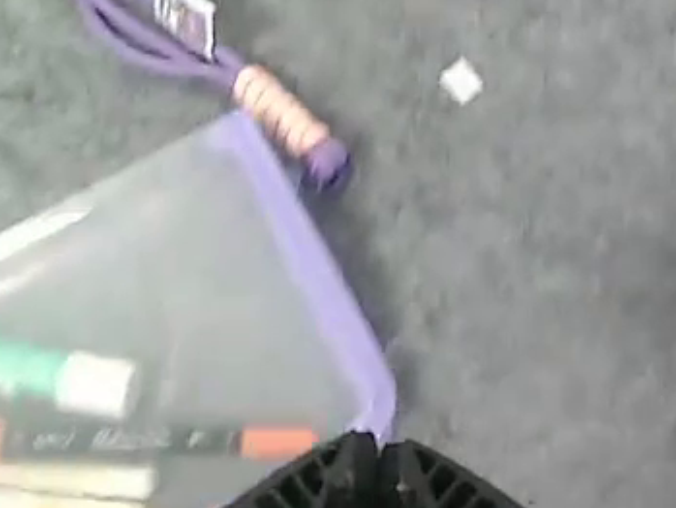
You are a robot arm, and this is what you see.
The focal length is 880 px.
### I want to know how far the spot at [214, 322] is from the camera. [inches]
12.7 in

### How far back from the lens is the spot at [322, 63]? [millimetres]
341 mm

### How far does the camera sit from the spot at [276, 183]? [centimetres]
32.5 cm

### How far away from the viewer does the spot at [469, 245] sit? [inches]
12.7 in

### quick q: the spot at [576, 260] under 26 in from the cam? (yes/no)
yes

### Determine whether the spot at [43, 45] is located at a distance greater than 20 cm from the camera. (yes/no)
yes

